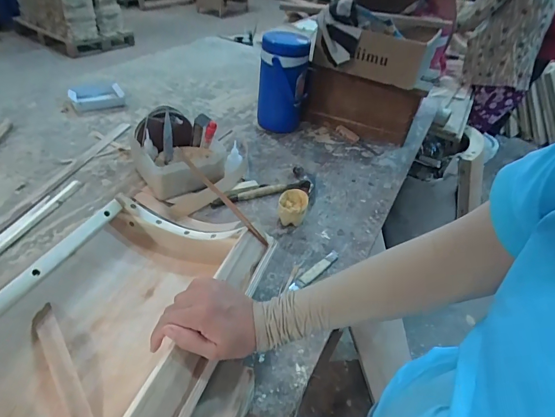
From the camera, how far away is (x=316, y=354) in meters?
0.494

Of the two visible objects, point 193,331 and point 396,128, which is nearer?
point 193,331

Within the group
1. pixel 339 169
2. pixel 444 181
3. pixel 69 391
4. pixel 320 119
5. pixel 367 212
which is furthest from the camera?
pixel 444 181

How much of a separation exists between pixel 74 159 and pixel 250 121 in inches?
17.98

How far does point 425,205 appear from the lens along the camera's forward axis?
4.956ft

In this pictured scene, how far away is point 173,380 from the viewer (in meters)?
0.343

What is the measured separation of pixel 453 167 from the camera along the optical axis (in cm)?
143.2

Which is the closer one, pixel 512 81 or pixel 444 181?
pixel 444 181

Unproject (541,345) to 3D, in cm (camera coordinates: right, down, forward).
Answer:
(15.9, 8.2, 21.2)

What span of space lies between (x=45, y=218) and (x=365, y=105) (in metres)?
0.784

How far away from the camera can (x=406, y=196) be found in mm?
1464

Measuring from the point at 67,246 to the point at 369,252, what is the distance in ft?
1.643

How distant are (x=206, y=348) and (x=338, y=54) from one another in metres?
0.783

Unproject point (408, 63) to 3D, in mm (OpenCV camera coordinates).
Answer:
(320, -353, 861)

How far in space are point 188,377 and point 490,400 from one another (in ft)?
0.868

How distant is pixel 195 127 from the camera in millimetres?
717

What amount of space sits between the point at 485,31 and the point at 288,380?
187.6 cm

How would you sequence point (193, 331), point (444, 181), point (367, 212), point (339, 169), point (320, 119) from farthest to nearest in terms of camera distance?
point (444, 181)
point (320, 119)
point (339, 169)
point (367, 212)
point (193, 331)

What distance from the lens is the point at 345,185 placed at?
2.688 ft

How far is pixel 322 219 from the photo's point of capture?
0.721m

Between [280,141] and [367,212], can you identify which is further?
[280,141]

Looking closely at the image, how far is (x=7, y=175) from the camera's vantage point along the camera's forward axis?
2.363 feet

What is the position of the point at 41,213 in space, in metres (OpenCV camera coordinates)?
(-0.435, 0.009, 0.650)
